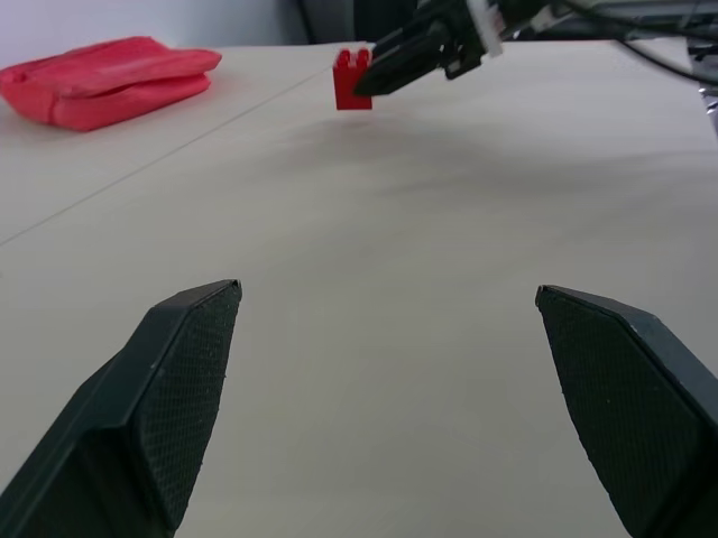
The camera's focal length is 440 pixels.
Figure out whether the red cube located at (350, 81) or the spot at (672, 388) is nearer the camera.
the spot at (672, 388)

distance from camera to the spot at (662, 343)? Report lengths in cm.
6.8 centimetres

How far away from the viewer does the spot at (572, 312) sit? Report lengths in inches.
3.4 inches

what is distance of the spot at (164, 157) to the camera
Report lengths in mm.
421 millimetres

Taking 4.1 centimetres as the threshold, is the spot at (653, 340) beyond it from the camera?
yes

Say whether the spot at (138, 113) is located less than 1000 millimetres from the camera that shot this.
yes

